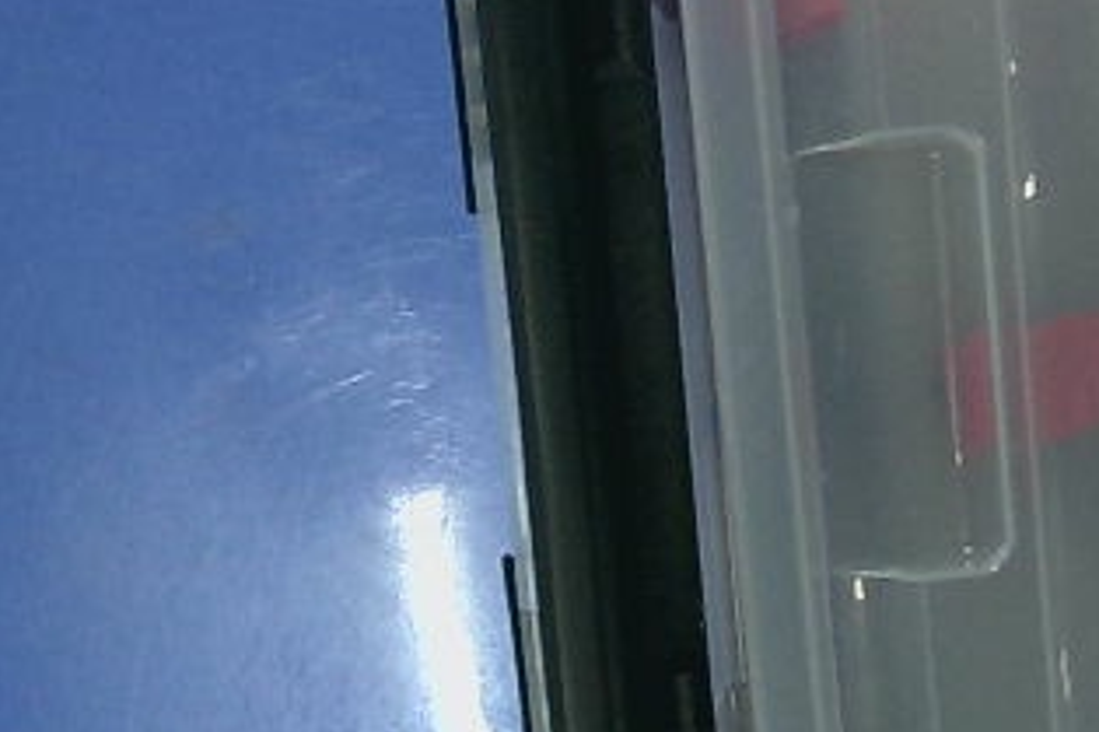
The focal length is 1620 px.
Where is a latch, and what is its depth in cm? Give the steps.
Position in the image: (600, 376)
Opposite edges: (508, 373), (682, 356)
Apparent size = √((682 - 508)² + (373 - 356)²) = 175 px
Physical size ≈ 3.4 cm
Distance = focal length × physical size / apparent size = 1620 × 3.4 / 175 = 31.5 cm
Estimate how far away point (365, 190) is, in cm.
47.8
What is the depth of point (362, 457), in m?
0.487
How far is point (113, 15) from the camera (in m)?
0.474
